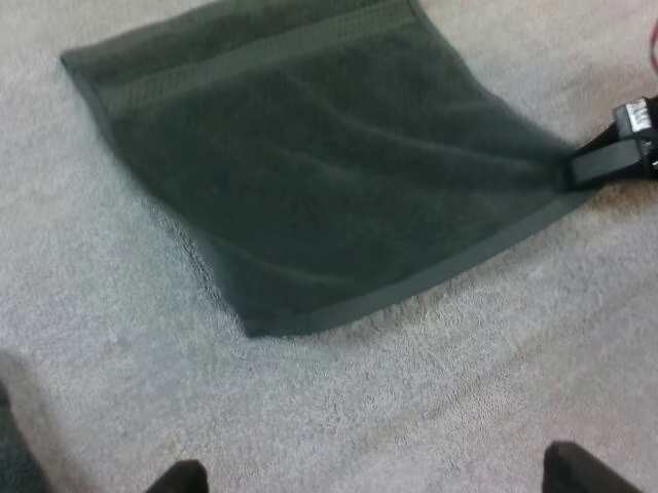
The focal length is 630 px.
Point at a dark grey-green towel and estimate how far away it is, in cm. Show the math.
Position in the image: (339, 164)
Opposite edges: (175, 212), (458, 54)
Apparent span = sqrt((458 - 175)**2 + (212 - 54)**2) = 324 px
Physical span ~ 24.6 cm
Distance from the camera = focal length * physical span / apparent span = 630 * 24.6 / 324 = 47.8 cm
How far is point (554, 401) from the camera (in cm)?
41.1
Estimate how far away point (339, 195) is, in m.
0.434
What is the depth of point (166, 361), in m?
0.379
